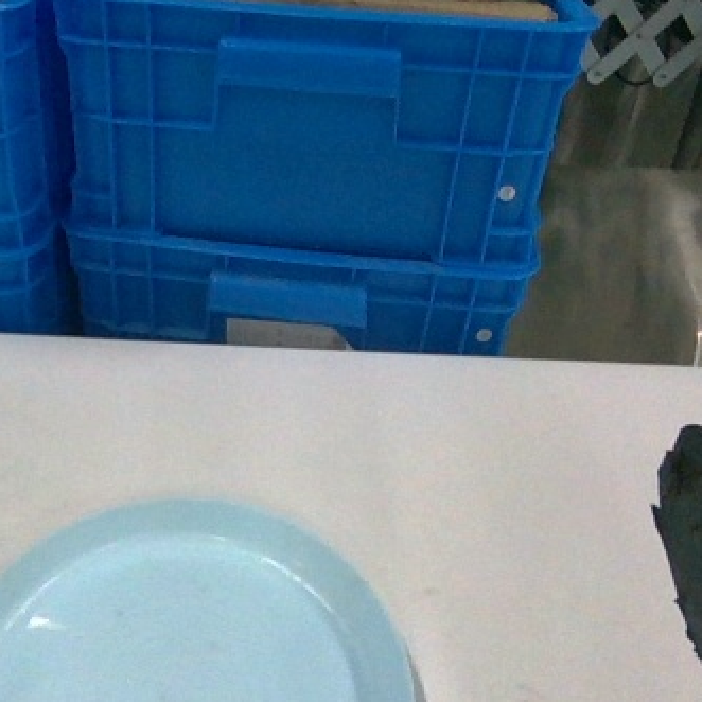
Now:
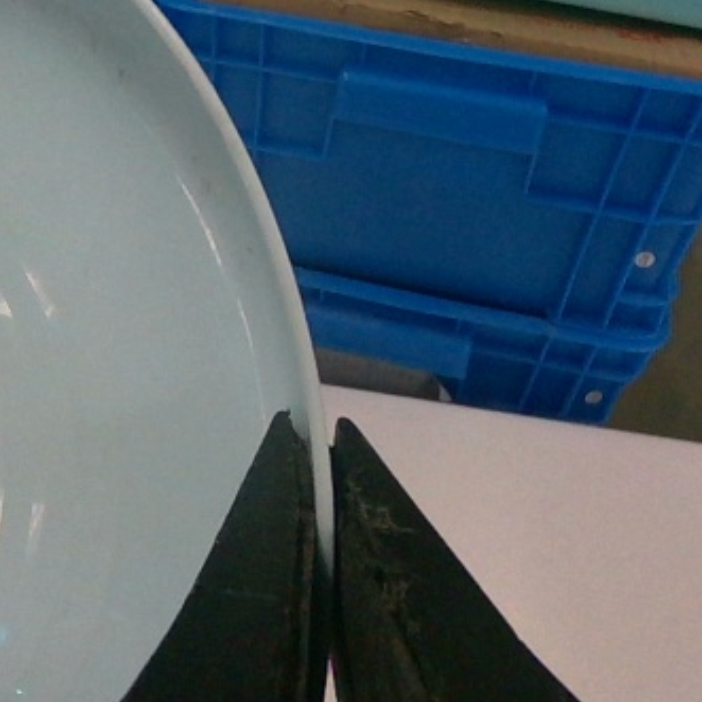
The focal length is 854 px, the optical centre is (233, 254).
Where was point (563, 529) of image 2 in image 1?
[463, 437]
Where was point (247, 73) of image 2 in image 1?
[137, 51]
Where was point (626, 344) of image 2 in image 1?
[503, 274]
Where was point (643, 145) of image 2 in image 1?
[488, 83]
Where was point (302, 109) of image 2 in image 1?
[189, 80]
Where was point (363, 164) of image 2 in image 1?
[250, 128]
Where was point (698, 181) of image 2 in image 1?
[539, 113]
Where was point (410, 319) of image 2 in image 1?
[309, 275]
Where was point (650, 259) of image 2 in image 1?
[511, 192]
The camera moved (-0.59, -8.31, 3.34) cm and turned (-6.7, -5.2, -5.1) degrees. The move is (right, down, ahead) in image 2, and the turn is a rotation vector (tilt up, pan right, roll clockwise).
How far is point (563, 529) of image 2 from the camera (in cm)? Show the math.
Match in image 1: (463, 437)
Lens distortion: small
With the camera's turn undone = (463, 437) rotated by (6.7, 5.2, 5.1) degrees = (530, 362)
Disparity in y = 362 − 529 = -167 px
Pixels from centre = 362 − 254 = 108 px
Depth = (focal length × move down − pixels from centre × move ahead) / disparity = (854 × (-8.31) − 108 × 3.34) / (-167) = (-7096.74 − 360.72) / (-167) = -7457.46 / (-167) = 44.7 cm
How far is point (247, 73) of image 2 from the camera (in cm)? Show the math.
Match in image 1: (137, 51)
Lens distortion: small
With the camera's turn undone = (137, 51) rotated by (6.7, 5.2, 5.1) degrees = (236, -61)
Disparity in y = -61 − 73 = -134 px
Pixels from centre = -61 − 254 = -315 px
Depth = (focal length × move down − pixels from centre × move ahead) / disparity = (854 × (-8.31) − (-315) × 3.34) / (-134) = (-7096.74 − (-1052.1)) / (-134) = -6044.64 / (-134) = 45.1 cm
